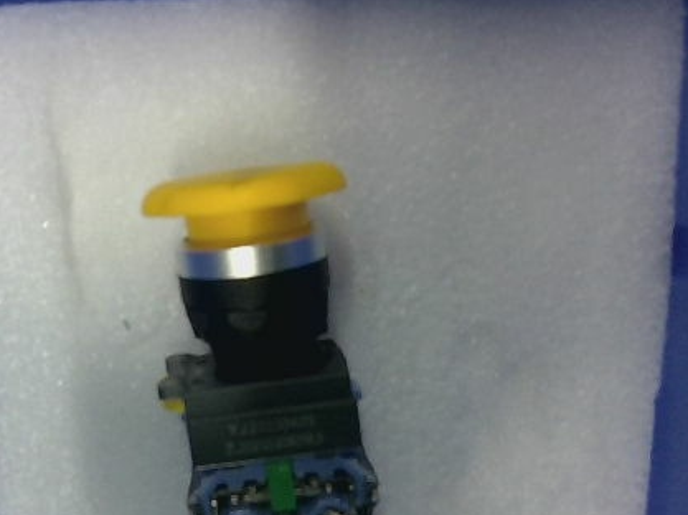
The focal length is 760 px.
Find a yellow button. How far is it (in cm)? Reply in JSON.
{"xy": [240, 207], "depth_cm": 13.6}
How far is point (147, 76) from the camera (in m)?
0.160
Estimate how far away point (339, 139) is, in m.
0.162
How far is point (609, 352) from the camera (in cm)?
17.1
